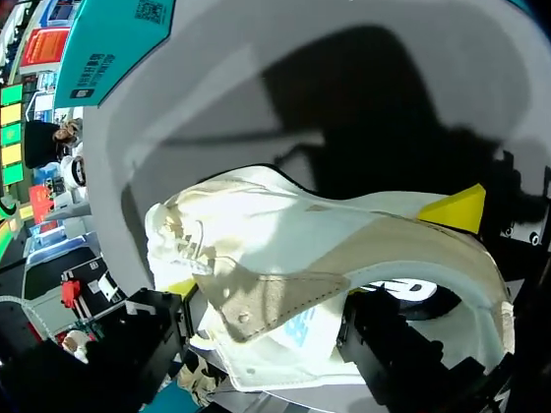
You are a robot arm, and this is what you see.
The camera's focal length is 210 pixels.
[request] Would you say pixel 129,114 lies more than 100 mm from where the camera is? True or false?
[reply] true
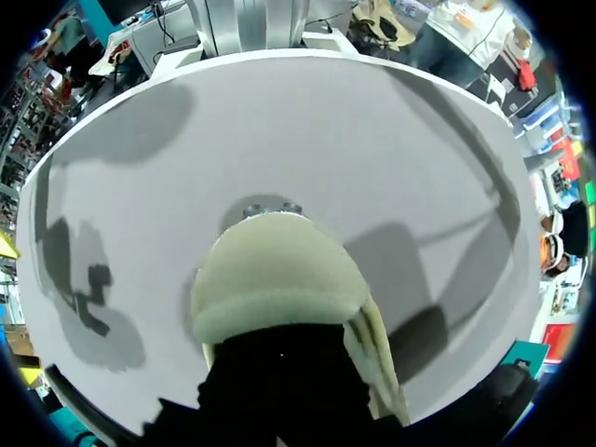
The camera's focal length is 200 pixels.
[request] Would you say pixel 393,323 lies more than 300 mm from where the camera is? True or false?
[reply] false
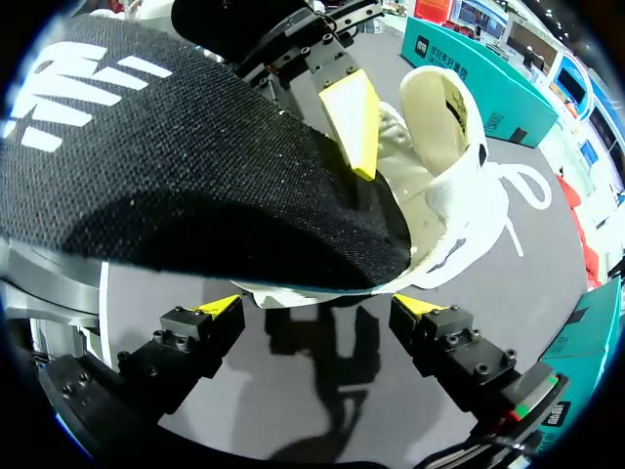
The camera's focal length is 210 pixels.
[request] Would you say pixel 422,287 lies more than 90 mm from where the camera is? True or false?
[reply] true
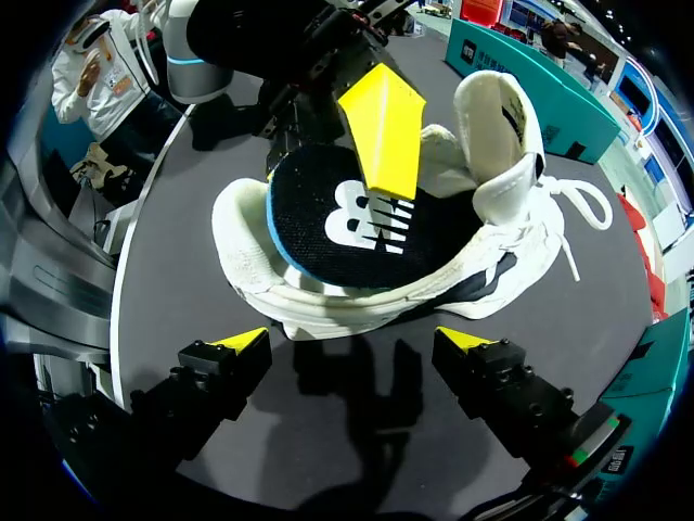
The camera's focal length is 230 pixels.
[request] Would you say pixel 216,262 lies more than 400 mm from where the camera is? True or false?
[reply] false
